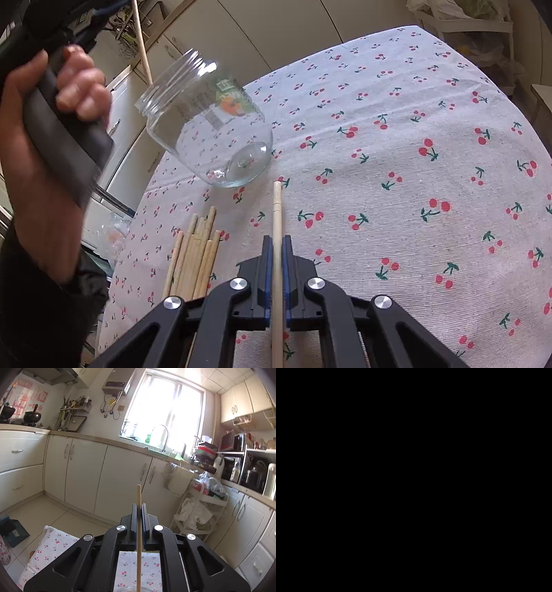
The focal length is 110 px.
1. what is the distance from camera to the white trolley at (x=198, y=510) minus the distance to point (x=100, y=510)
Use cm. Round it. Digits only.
-28
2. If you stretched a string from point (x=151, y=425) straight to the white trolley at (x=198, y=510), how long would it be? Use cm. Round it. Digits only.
122
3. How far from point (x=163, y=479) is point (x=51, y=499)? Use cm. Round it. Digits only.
126
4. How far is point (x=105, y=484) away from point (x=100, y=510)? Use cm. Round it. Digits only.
28
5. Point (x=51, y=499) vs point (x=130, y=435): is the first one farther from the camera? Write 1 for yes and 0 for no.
0
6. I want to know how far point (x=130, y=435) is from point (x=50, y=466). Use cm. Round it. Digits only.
109
